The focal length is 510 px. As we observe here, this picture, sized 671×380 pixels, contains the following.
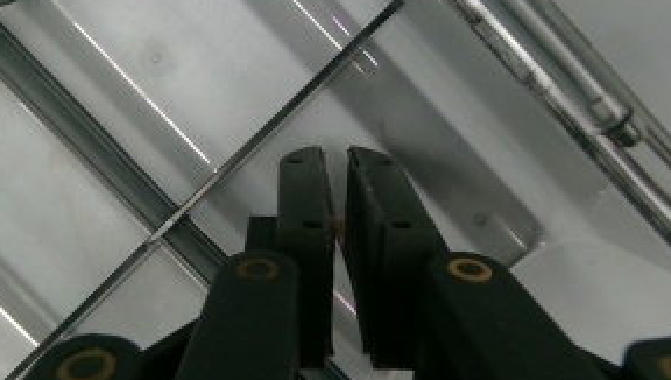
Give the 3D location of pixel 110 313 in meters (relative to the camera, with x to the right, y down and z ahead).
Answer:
(-0.054, 0.030, 0.118)

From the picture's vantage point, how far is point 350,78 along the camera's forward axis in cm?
10.8

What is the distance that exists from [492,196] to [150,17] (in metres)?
0.084

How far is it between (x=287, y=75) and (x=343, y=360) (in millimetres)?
68

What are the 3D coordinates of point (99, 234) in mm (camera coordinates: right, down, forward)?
(-55, 10, 115)

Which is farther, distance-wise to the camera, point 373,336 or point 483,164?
point 483,164

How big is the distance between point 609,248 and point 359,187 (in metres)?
0.066

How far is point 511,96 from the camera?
4.32 inches

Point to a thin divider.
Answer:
(283, 117)

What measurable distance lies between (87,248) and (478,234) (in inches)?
3.55

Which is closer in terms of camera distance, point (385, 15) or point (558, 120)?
point (558, 120)

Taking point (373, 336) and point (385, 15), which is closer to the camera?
point (373, 336)

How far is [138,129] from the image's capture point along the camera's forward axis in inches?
4.31

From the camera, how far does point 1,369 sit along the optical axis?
0.121 m

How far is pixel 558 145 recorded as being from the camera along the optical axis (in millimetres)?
112

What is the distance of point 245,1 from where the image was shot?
0.343 feet

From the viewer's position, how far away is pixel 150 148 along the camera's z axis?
0.110m

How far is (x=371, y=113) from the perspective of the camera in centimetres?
11.0
